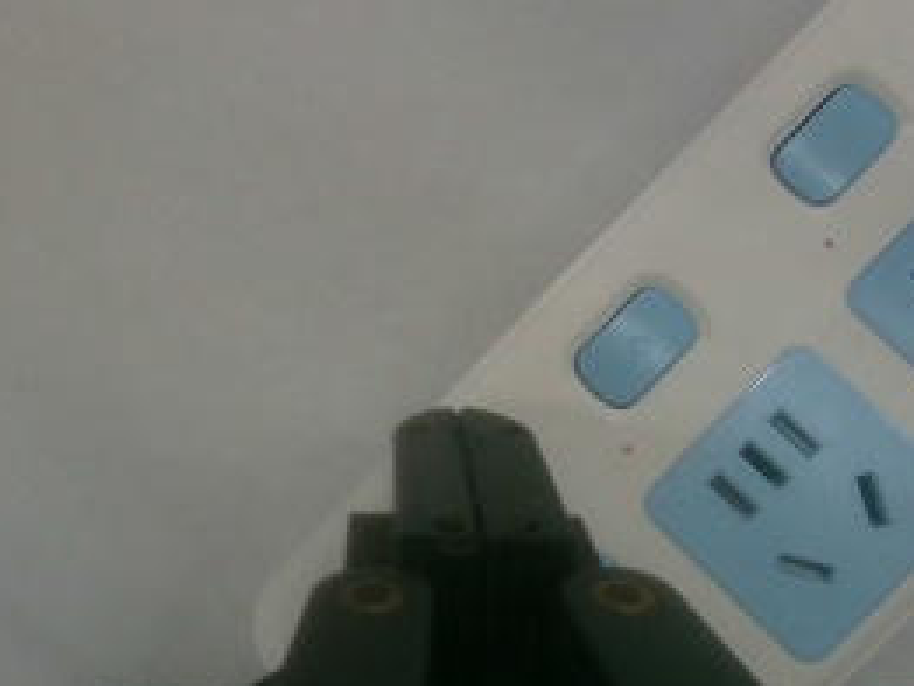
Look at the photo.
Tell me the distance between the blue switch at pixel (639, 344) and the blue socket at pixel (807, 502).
approximately 3.3cm

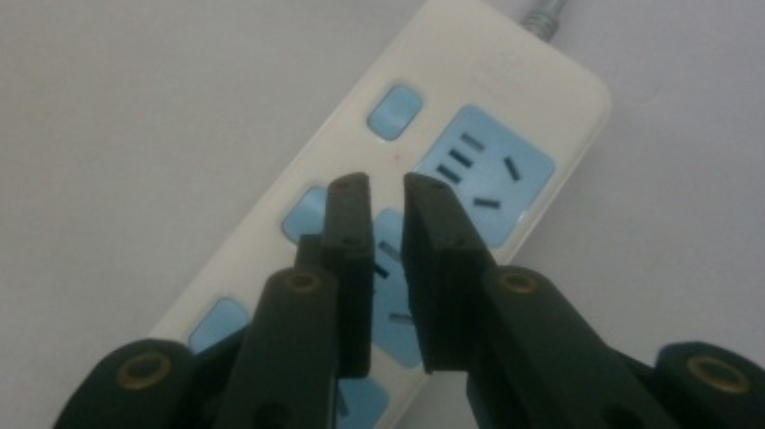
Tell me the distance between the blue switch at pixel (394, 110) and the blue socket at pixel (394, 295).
approximately 5.6cm

